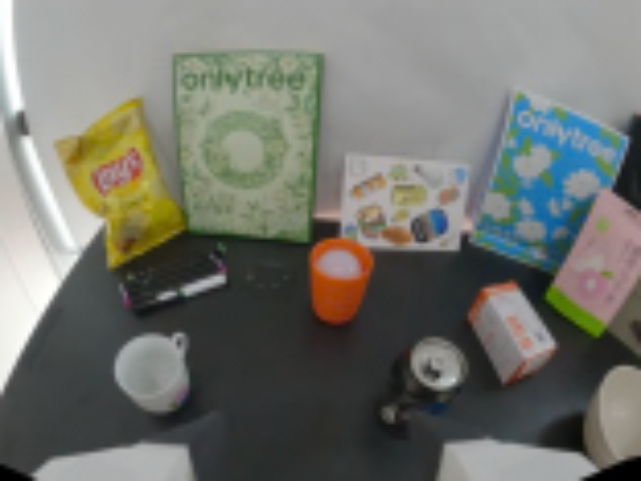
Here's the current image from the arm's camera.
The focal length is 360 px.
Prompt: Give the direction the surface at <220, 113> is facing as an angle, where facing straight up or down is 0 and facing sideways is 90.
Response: approximately 83°

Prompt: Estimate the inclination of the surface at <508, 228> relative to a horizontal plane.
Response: approximately 88°

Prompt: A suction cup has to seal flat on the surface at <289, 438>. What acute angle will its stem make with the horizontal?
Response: approximately 90°

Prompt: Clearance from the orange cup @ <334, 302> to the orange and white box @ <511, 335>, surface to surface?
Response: approximately 145 mm

